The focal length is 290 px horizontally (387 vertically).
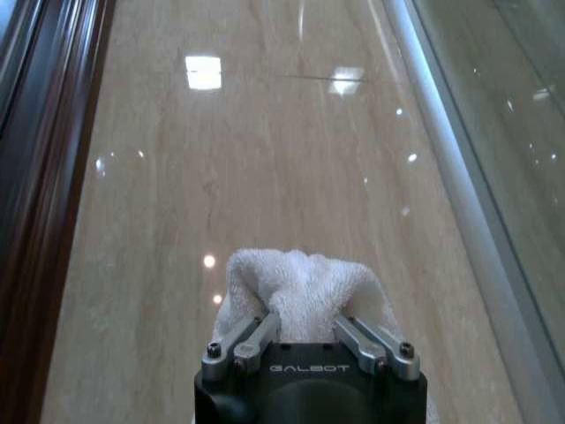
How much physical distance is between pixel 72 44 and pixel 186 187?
9.29 inches

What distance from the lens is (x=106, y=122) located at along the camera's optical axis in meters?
0.381

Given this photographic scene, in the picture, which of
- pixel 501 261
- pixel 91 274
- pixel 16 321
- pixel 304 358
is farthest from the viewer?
pixel 501 261

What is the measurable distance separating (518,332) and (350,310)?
10.49 inches

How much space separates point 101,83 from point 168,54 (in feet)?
0.327

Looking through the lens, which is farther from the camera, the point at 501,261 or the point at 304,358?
the point at 501,261

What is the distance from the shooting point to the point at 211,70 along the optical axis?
0.445 metres

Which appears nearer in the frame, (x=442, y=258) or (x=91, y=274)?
(x=91, y=274)

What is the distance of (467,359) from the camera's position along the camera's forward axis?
0.326m

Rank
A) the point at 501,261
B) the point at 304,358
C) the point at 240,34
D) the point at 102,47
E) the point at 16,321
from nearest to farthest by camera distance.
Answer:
the point at 304,358 → the point at 16,321 → the point at 501,261 → the point at 102,47 → the point at 240,34

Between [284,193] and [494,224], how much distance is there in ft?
0.921

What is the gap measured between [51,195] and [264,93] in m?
0.289

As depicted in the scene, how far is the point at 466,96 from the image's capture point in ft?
1.529

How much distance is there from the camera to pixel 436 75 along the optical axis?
47.6 centimetres

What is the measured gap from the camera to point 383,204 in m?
0.392

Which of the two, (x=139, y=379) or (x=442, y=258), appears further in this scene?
(x=442, y=258)

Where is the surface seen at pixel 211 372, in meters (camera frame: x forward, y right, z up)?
(0.122, -0.031, -0.051)

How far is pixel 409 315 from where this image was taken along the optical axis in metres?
0.337

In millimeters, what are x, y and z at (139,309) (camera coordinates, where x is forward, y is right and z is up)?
(301, -153, -75)

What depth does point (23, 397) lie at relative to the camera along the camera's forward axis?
0.799ft

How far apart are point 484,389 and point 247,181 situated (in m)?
0.331

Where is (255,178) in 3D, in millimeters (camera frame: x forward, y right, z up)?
(381, -38, 36)

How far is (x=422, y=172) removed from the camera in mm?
420
